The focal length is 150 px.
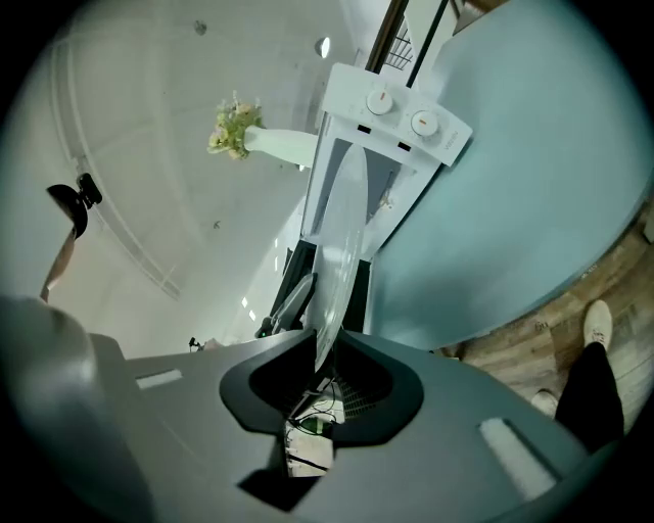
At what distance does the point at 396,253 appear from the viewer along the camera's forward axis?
35.0 cm

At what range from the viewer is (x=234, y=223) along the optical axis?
11.334 feet

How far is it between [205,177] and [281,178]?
266.9cm

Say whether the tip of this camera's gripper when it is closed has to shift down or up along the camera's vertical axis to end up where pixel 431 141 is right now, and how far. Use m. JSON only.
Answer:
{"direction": "up", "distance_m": 0.235}

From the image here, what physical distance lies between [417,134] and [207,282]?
3714mm

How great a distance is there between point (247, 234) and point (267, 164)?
80.38 inches

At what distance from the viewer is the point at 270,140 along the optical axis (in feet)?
1.144

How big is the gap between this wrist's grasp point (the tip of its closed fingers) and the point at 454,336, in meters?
0.164

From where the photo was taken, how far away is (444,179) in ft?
0.764

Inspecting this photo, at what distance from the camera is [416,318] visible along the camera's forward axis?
21.9 cm

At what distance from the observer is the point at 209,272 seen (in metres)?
2.814

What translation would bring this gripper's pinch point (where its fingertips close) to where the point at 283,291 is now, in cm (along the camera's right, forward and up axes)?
(-10.4, 26.4, -3.0)

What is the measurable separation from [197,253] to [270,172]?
2941 millimetres

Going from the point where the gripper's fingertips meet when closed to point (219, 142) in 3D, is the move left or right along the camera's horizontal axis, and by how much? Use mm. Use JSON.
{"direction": "left", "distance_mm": 306}

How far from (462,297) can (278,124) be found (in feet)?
15.807

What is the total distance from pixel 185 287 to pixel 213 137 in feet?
11.291

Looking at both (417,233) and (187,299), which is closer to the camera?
(417,233)

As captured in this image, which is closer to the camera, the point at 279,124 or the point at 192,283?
the point at 192,283

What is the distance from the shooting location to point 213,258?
9.676 ft

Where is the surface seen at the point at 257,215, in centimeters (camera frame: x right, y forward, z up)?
(-189.2, 382.1, 115.2)

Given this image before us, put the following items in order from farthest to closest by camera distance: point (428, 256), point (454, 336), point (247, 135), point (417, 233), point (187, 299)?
point (187, 299) → point (247, 135) → point (417, 233) → point (428, 256) → point (454, 336)

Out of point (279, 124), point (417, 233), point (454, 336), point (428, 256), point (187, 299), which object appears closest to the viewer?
point (454, 336)

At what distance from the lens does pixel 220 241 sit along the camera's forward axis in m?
3.160

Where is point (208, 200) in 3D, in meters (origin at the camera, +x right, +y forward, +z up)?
(-2.450, 2.610, 1.185)

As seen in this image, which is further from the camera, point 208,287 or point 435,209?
point 208,287

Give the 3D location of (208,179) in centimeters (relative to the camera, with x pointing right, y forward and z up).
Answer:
(-232.9, 238.5, 154.6)

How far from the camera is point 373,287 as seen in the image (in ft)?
1.372
